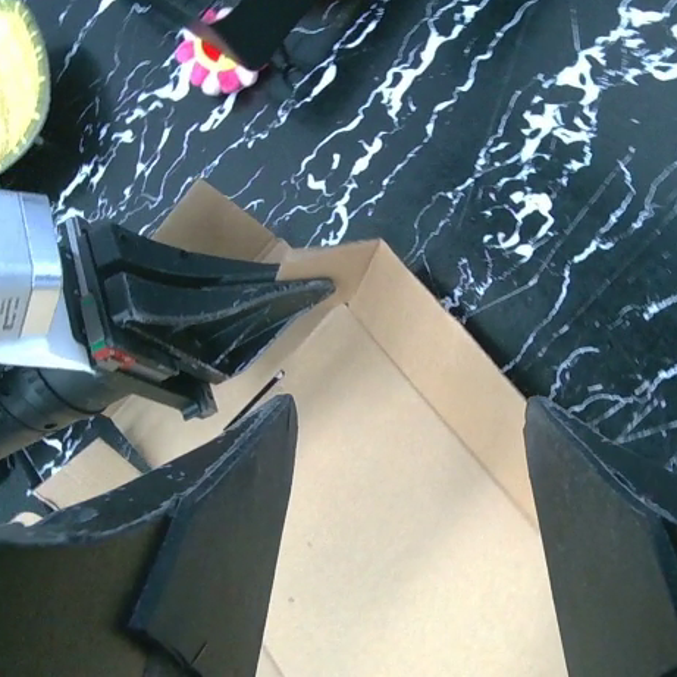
**Question:** If the arm reached for the image centre instead of the plush flower at (212, 71), which way would it be off from the plush flower at (212, 71), right or left?
Options: left | right
**Answer:** right

**Question:** With the camera held level facing north, which way from centre lies the plush flower at (212, 71), east or west?
Options: west | east
**Answer:** west

